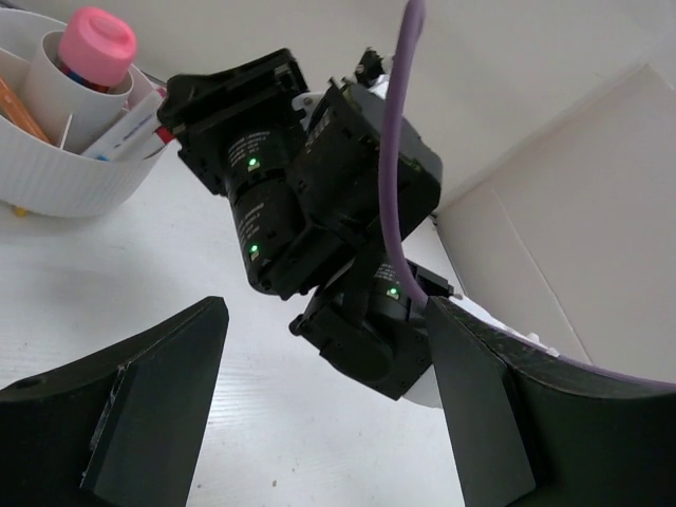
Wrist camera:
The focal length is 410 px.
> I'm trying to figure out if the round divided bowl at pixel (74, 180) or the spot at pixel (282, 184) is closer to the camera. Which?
the spot at pixel (282, 184)
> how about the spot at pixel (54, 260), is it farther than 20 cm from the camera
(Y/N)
Y
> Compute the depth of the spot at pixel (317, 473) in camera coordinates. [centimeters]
39.2 cm
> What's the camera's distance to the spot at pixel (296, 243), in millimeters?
219 mm
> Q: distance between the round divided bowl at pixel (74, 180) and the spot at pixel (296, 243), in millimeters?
209 mm
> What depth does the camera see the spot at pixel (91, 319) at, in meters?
0.324 m
